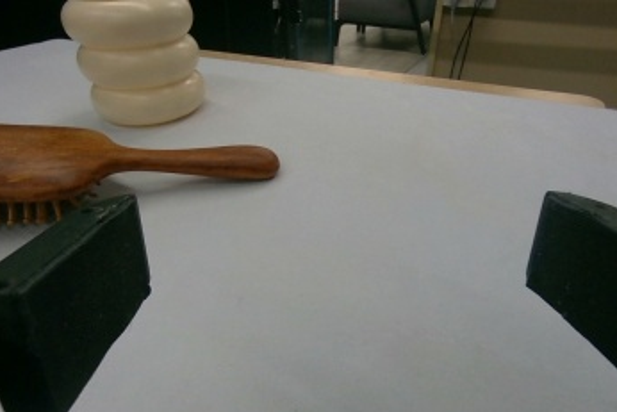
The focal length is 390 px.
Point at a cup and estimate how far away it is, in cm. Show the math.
Pixel: (136, 59)
Edges: (78, 67), (199, 50)
Span in the image = √((199 − 78)² + (67 − 50)²) = 122 px
Real span ≈ 9.9 cm
Depth = focal length × real span / span in the image = 390 × 9.9 / 122 = 31.6 cm
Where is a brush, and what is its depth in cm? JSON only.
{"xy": [66, 164], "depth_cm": 21.8}
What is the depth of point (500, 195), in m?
0.237
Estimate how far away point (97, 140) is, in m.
0.242
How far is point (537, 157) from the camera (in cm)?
27.4
